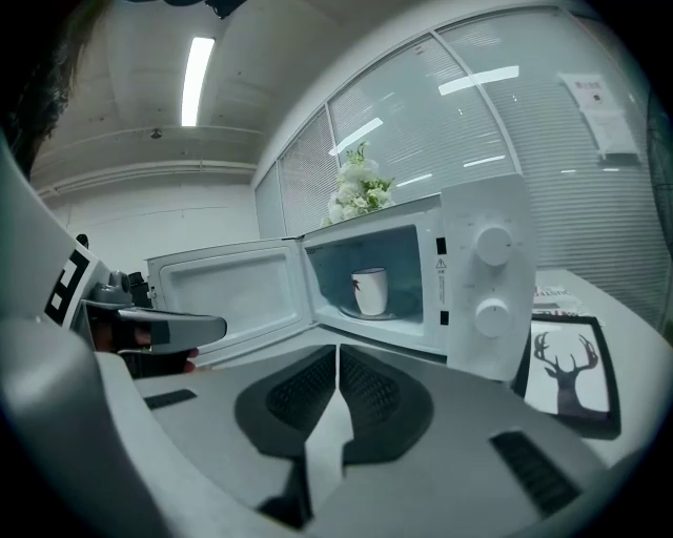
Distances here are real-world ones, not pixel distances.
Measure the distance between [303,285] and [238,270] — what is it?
0.529ft

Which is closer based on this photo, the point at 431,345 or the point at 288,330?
the point at 431,345

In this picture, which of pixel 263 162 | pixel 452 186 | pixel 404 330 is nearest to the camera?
pixel 452 186

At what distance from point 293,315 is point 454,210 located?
1.274 feet

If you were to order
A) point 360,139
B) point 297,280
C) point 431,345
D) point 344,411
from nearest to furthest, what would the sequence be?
point 344,411, point 431,345, point 297,280, point 360,139

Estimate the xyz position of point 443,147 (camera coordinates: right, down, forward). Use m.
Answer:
(0.558, -0.627, 0.621)

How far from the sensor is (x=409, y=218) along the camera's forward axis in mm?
212

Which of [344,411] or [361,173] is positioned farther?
[361,173]

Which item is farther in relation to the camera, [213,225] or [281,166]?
[213,225]

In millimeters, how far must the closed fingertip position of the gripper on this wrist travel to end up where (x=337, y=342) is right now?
259

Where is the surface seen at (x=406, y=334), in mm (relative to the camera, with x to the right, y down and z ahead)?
(118, 114, 244)

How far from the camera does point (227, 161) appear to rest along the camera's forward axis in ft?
7.28

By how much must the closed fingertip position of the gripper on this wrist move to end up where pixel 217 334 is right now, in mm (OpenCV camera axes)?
(-122, 20, 33)

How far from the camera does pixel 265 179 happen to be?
7.183 feet

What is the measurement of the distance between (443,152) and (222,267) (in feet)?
3.46

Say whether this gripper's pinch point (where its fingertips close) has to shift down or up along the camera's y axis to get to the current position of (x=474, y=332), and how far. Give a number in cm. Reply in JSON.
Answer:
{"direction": "down", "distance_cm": 2.3}

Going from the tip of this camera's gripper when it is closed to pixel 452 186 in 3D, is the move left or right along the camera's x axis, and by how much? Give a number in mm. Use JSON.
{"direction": "right", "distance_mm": 134}

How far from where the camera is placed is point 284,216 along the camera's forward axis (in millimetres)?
1934

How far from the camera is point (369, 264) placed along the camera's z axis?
571mm

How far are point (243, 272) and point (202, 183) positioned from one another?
10.724 feet

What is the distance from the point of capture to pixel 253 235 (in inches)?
106.81

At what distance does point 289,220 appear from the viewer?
1849mm

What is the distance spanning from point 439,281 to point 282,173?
220.2 cm

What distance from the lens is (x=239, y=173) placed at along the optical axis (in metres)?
2.41

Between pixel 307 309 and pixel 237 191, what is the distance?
318.3 cm

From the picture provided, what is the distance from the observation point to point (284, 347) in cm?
34.0

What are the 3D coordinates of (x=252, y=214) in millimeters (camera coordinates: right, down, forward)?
(-1568, -982, 2703)
